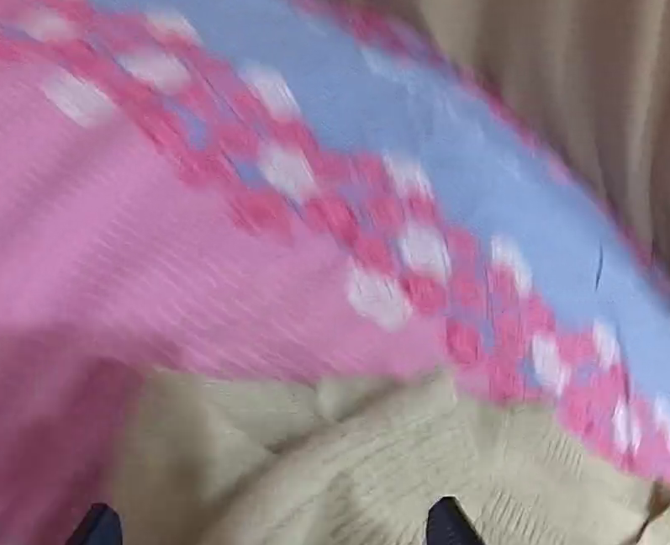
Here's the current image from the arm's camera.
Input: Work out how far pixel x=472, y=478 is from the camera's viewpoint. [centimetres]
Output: 22.2 cm
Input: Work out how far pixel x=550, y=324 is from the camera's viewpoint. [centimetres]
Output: 33.0 cm
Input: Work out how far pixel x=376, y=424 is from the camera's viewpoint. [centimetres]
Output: 21.1 cm
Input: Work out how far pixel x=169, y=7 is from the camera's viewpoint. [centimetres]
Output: 34.9 cm
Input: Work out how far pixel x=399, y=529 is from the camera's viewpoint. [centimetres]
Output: 19.0 cm
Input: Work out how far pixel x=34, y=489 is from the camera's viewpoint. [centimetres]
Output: 13.6 cm
